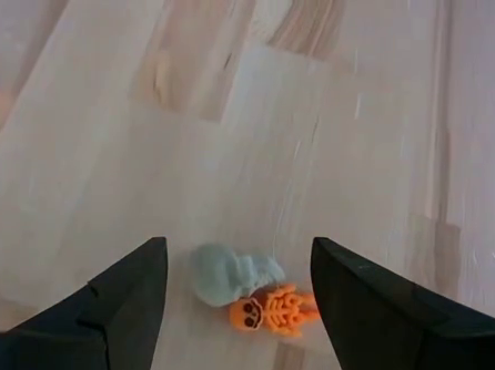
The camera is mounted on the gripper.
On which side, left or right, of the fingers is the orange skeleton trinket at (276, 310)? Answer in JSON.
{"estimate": "right"}
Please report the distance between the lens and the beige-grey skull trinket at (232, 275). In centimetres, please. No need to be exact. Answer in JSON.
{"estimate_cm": 12}
